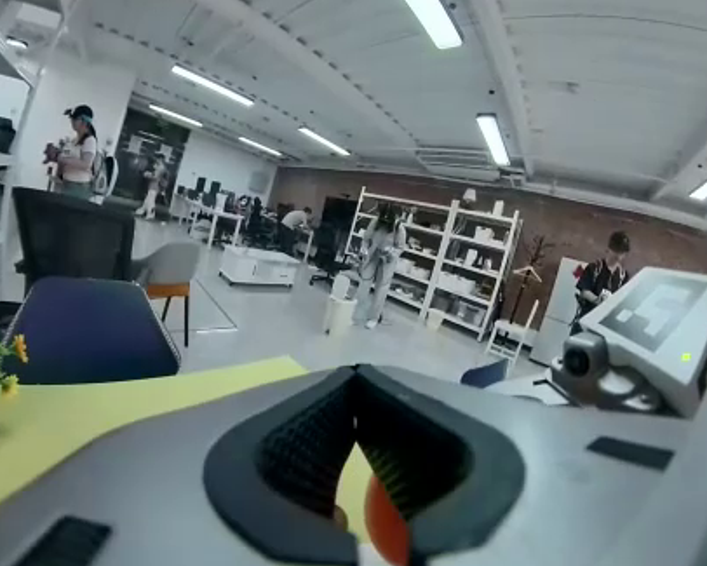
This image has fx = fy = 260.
Between point (424, 143) and point (305, 244), the greater distance from the camera belongs to point (305, 244).
The nearer to the camera, of point (382, 300) and point (380, 152), is point (382, 300).
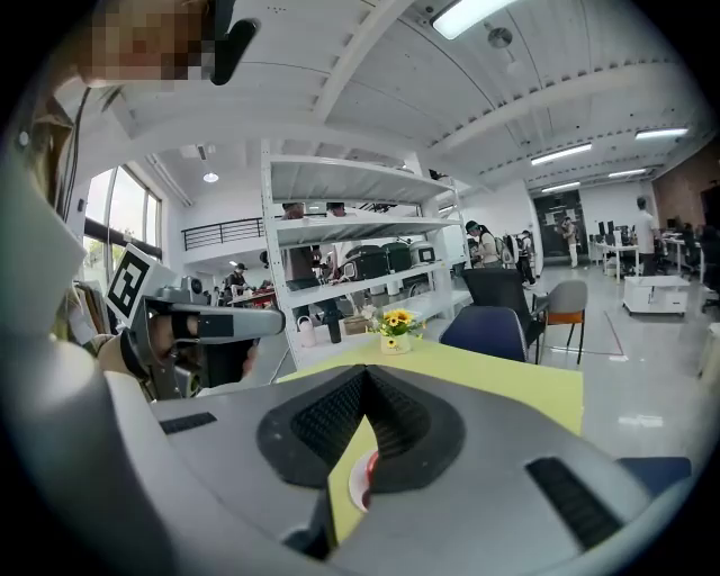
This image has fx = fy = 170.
Between point (231, 217) and point (451, 365), the greater distance from the camera belongs to point (231, 217).
The nearer to the camera, of point (367, 185) and point (246, 241), is point (367, 185).
